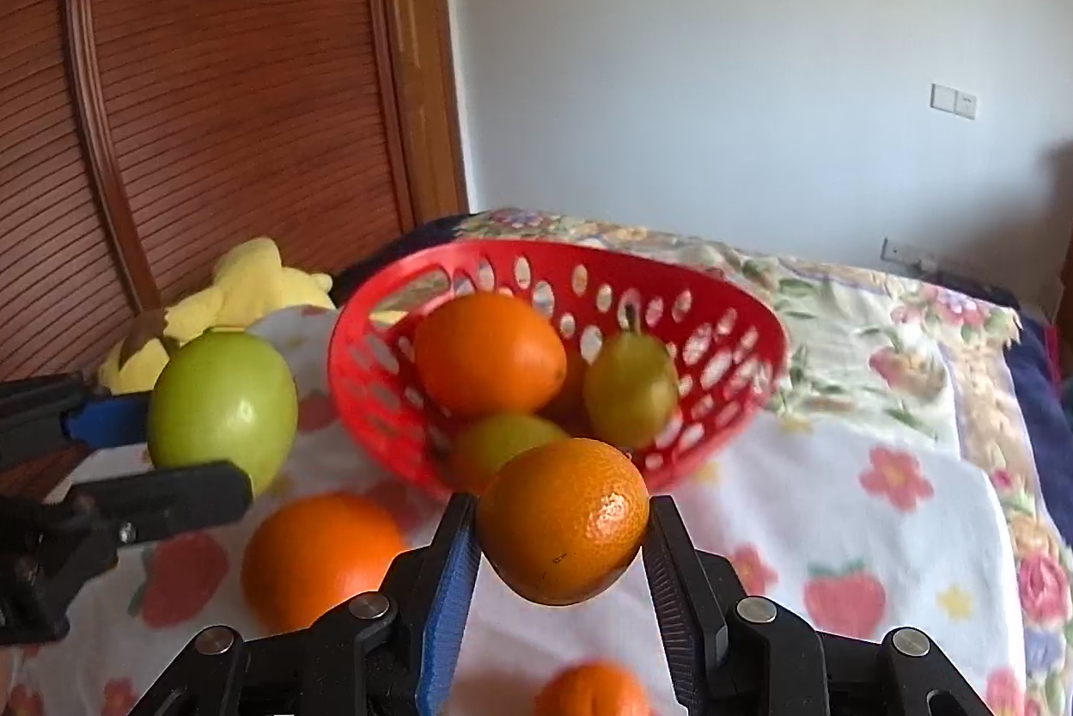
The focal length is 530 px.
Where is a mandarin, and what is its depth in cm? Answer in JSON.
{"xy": [566, 532], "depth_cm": 9.9}
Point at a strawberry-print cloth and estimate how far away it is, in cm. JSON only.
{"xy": [875, 532], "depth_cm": 26.0}
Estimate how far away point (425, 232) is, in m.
1.296
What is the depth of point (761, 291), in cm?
104.3
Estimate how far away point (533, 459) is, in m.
0.110
